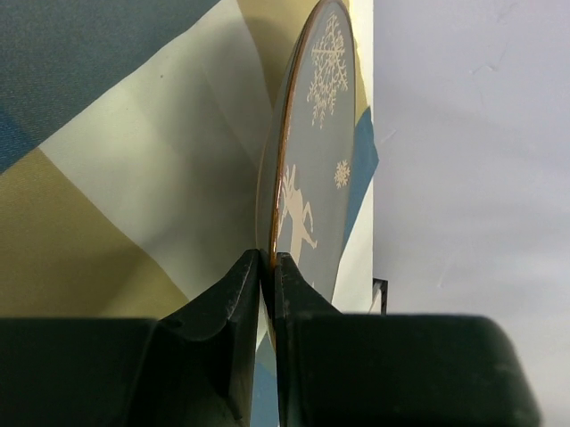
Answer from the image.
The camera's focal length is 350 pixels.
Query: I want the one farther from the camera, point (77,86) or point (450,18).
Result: point (450,18)
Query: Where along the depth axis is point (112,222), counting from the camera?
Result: 136 millimetres
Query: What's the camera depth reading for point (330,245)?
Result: 284 millimetres
